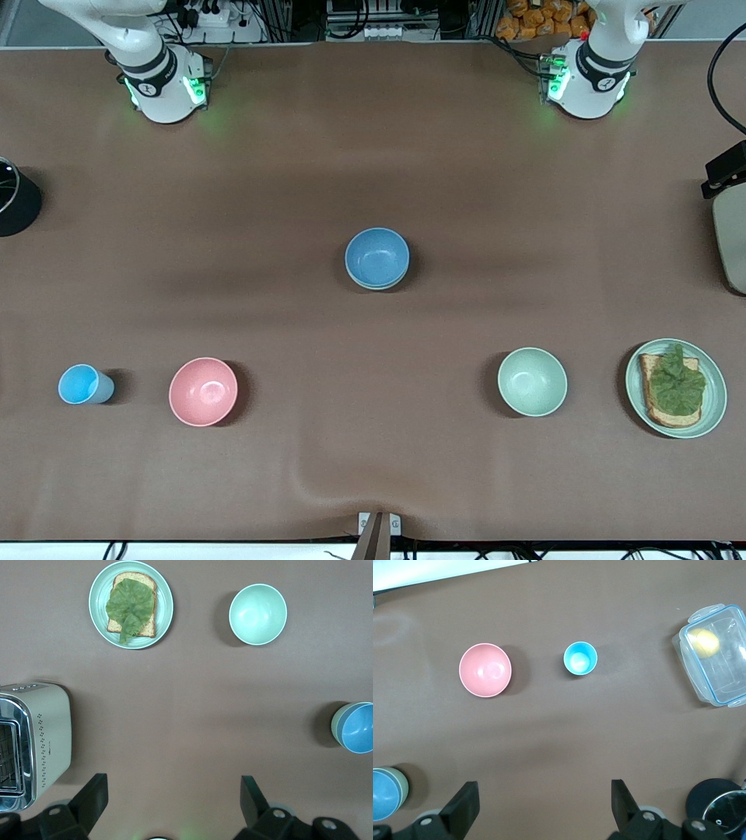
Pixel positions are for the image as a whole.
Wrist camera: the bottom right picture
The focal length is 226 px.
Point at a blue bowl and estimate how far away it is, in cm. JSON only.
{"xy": [383, 793], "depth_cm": 61.4}
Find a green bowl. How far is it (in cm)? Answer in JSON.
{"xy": [402, 787], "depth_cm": 60.1}
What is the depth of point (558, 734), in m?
0.608
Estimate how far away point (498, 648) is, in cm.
56.9
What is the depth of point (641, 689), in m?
0.586
